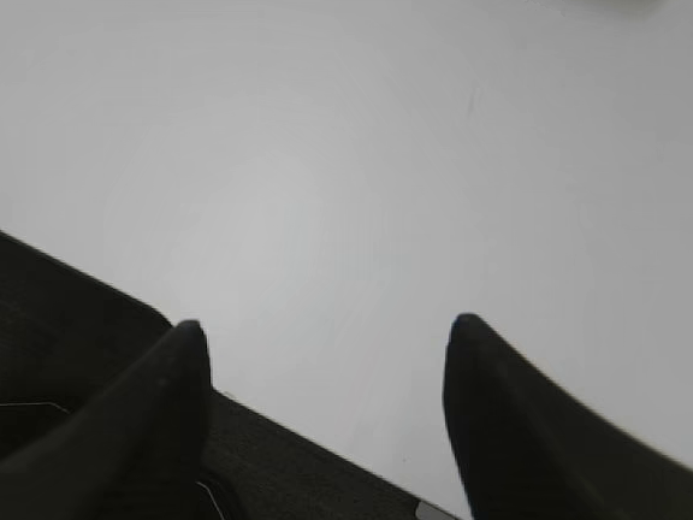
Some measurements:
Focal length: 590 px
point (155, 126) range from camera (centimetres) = 36.3
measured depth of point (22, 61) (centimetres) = 37.5
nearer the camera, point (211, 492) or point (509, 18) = point (509, 18)
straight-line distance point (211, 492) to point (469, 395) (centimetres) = 81.9
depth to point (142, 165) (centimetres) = 35.4
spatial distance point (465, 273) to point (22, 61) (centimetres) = 30.9
